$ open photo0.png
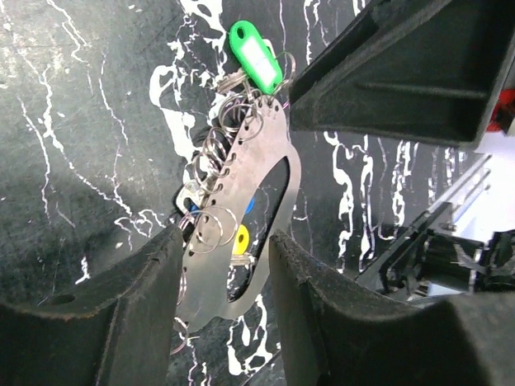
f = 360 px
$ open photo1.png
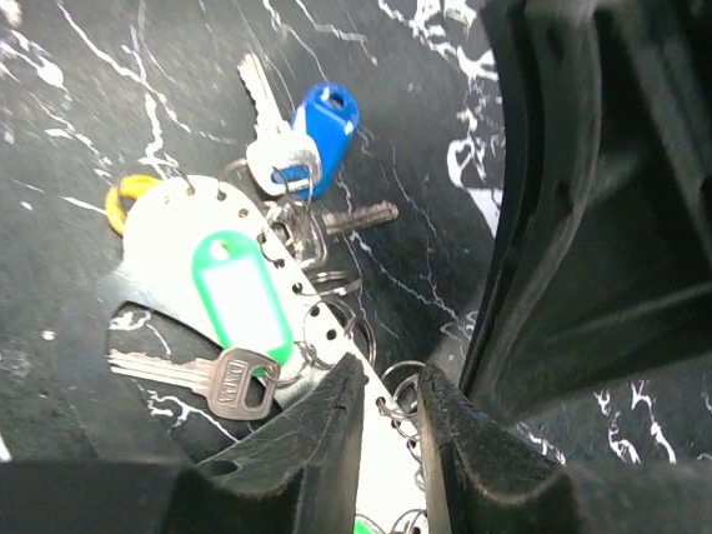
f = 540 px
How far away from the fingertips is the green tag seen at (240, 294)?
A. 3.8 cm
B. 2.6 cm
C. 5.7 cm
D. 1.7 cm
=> C.
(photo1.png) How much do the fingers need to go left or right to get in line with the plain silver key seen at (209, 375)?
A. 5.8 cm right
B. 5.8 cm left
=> B.
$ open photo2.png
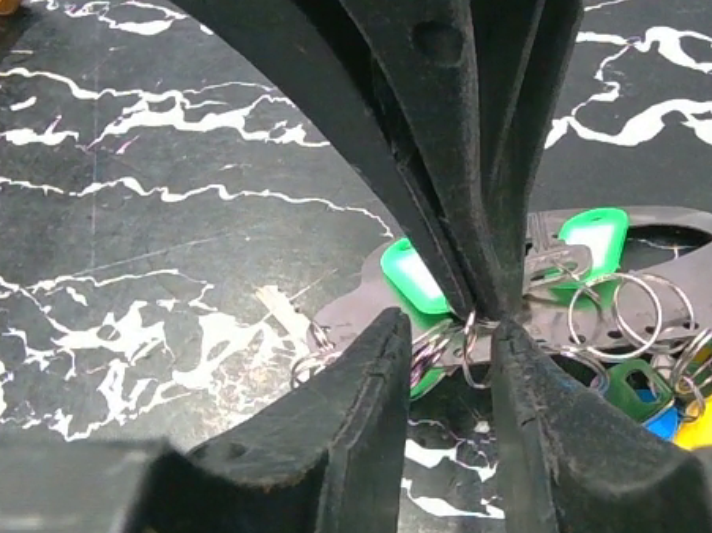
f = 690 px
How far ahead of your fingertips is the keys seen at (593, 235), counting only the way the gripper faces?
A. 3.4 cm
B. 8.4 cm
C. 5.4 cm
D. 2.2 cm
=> C.
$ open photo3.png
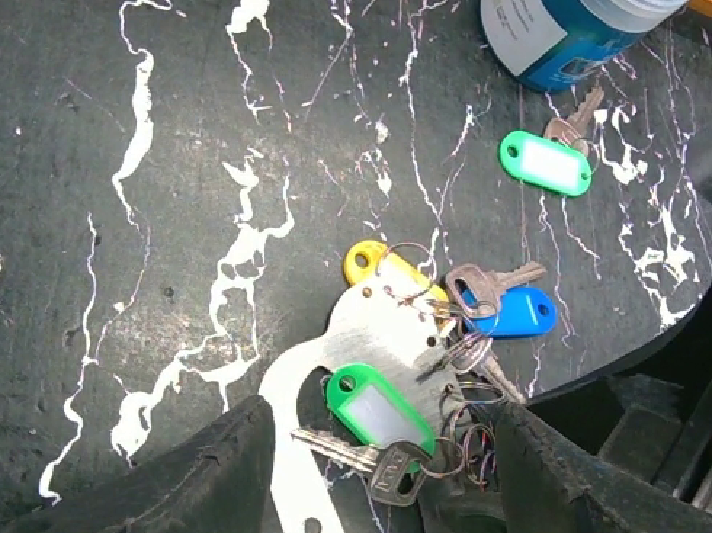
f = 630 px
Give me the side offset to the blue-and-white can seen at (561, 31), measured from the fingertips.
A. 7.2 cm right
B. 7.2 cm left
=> A.
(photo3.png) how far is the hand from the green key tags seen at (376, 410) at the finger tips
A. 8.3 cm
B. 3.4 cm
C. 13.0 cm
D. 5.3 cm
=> A.
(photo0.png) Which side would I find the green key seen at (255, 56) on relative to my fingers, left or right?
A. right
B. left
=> A.
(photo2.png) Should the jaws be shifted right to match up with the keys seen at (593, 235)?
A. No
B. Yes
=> B.
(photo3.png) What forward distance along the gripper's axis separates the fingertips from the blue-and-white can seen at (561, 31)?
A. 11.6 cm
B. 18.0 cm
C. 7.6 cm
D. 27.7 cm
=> B.
